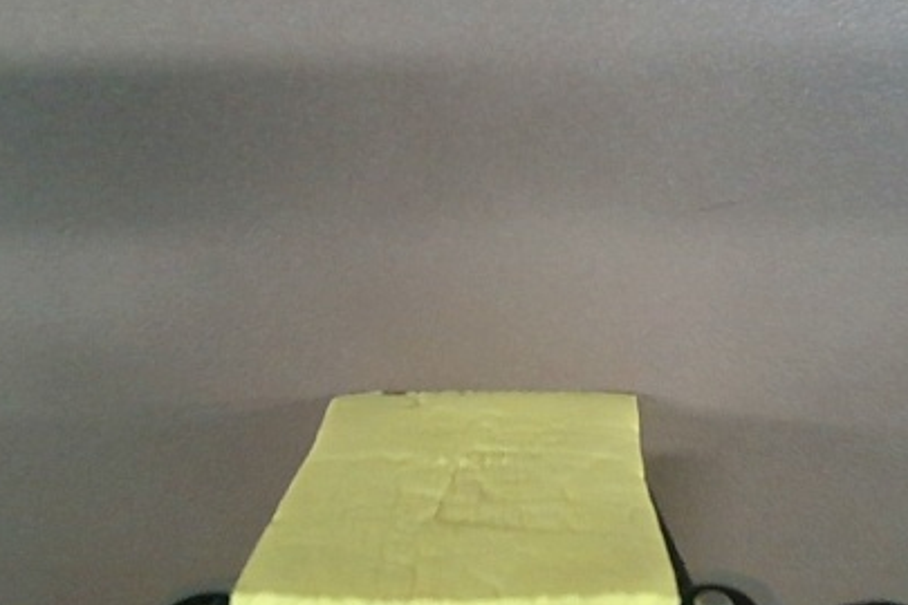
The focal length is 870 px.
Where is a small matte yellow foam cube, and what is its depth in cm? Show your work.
Location: (458, 576)
Opposite edges: (247, 565), (671, 565)
Size in the image = 671 − 247 = 424 px
Actual size ≈ 5.5 cm
Distance from the camera = focal length × actual size ÷ size in the image = 870 × 5.5 ÷ 424 = 11.3 cm
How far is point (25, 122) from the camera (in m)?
0.153
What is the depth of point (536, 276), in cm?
15.8
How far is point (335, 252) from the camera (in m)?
0.158
